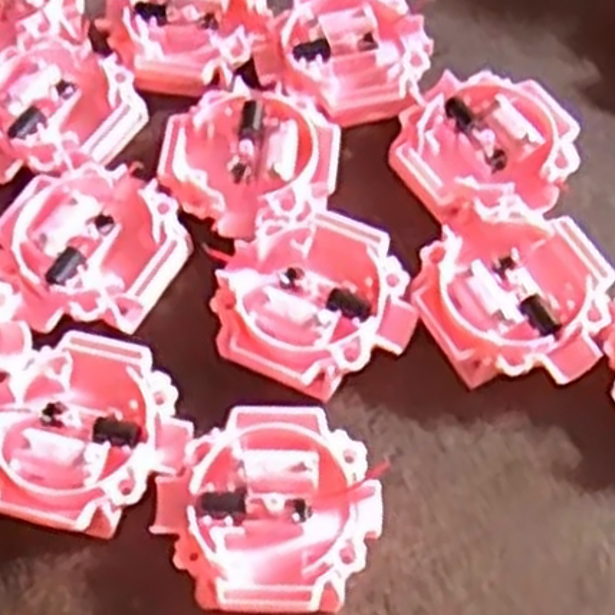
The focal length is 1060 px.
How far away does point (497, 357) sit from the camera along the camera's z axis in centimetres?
28.2

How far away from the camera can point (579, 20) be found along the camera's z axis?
0.365 metres

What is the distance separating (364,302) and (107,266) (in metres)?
0.076

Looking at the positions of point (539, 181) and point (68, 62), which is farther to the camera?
point (68, 62)

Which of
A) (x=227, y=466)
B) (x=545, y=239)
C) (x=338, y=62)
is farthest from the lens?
(x=338, y=62)

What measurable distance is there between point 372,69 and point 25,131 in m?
0.111

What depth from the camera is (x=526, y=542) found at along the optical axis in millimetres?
270

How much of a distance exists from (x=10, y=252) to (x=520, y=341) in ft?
0.476

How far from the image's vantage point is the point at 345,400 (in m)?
0.291

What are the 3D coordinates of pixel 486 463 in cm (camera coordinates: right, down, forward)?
(4.8, 4.2, 28.1)

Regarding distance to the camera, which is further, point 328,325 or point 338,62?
point 338,62

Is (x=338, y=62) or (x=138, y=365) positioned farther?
(x=338, y=62)

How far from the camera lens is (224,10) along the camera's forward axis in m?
0.358

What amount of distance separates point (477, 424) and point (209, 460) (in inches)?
2.91

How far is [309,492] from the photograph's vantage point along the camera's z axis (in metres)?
0.265

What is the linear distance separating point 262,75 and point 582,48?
109 millimetres

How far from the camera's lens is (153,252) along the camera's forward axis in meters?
0.306

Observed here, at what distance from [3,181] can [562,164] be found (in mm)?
168

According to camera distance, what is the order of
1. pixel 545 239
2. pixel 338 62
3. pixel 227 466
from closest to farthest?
pixel 227 466 → pixel 545 239 → pixel 338 62

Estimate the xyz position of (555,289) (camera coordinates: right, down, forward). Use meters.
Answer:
(0.068, -0.005, 0.293)

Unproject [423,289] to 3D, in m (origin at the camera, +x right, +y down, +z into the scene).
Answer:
(0.032, -0.005, 0.295)

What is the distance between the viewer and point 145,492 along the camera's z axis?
0.270 meters

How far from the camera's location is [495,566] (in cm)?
26.7
